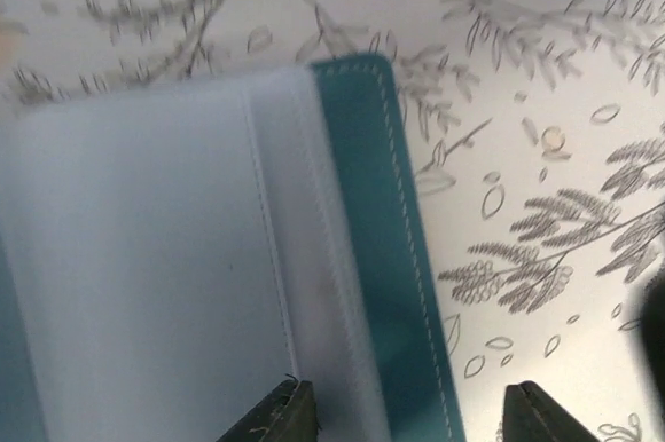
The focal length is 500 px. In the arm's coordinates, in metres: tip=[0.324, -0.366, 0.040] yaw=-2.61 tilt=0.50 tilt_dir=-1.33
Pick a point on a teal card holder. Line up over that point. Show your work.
Teal card holder: at (354, 78)
Going straight down, the gripper lands at: (397, 378)
Error right in the picture ≈ -0.009 m
Error up in the picture ≈ 0.071 m
Picture right, in the arm's axes = (cos(yaw), sin(yaw)) = (cos(-2.61), sin(-2.61)) = (-0.862, -0.507)
Picture up, in the arm's axes = (-sin(yaw), cos(yaw)) = (0.507, -0.862)
Move = error right × picture right + error up × picture up = -0.009 × (-0.862, -0.507) + 0.071 × (0.507, -0.862) = (0.044, -0.057) m
New position = tip + move = (0.324, -0.366) + (0.044, -0.057) = (0.368, -0.423) m
Distance to move = √(0.044² + (-0.057)²) = 0.072 m
Already lined up (within 0.02 m)? 0.072 ≥ 0.02, so no
